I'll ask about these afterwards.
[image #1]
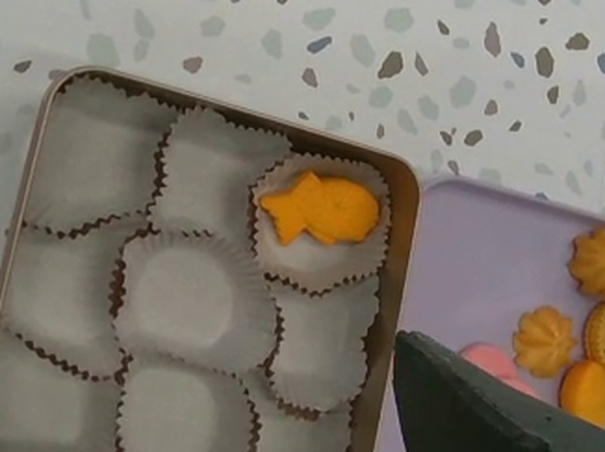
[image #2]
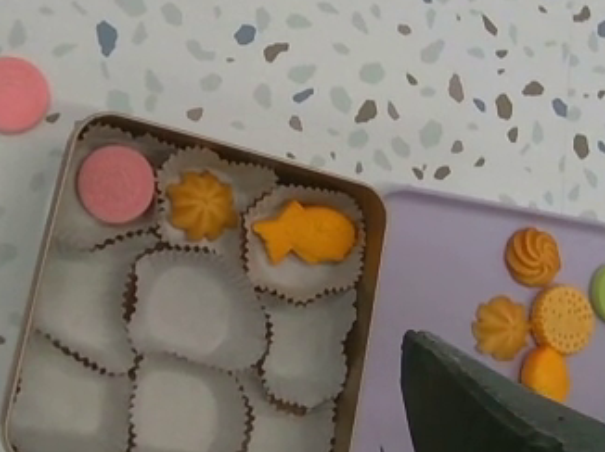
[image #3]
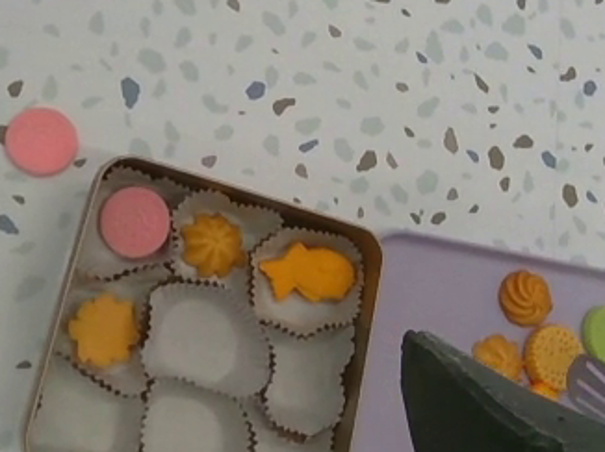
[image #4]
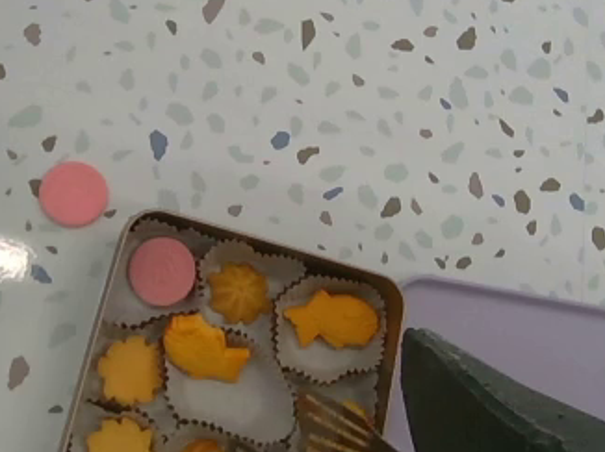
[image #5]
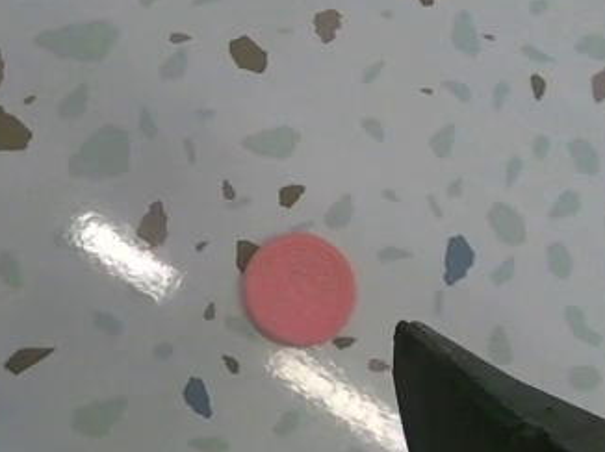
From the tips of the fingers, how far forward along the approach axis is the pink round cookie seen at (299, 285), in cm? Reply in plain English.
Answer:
I'd say 8.9 cm.
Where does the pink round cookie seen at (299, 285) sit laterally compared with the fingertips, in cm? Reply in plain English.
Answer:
That's 3.6 cm right.
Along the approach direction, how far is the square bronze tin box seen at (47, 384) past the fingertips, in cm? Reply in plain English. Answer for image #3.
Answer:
About 13.2 cm, forward only.
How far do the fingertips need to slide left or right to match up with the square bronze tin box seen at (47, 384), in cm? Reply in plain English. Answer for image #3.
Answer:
Estimate: 9.8 cm left.
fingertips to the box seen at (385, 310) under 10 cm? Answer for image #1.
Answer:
No
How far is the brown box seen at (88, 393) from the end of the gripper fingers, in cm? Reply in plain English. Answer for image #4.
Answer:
The fingertips are 31.7 cm from the brown box seen at (88, 393).
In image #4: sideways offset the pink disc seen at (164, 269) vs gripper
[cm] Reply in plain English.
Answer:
Looks like 3.2 cm left.
